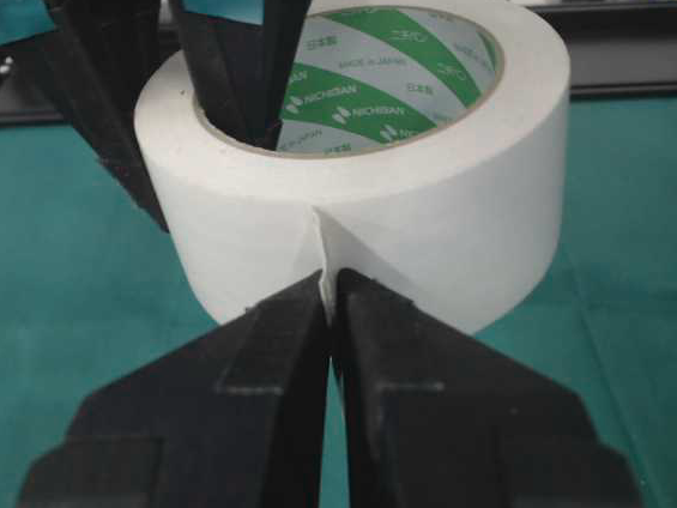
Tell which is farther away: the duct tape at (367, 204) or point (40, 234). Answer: Point (40, 234)
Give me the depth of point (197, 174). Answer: 15cm
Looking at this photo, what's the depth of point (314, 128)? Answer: 23cm
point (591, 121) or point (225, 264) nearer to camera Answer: Point (225, 264)
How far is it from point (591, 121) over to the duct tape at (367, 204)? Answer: 49cm
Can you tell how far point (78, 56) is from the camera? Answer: 18cm
